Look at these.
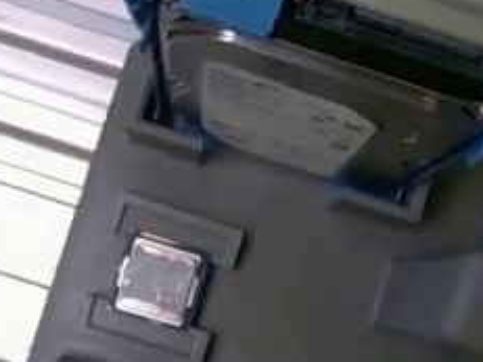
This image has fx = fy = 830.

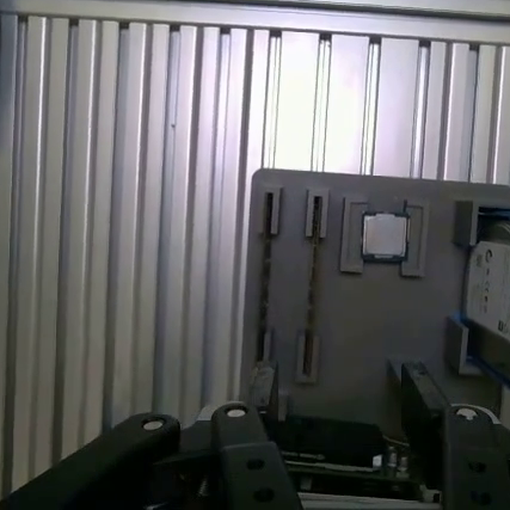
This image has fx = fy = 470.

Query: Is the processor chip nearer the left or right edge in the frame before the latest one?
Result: left
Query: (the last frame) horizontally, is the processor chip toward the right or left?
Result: right
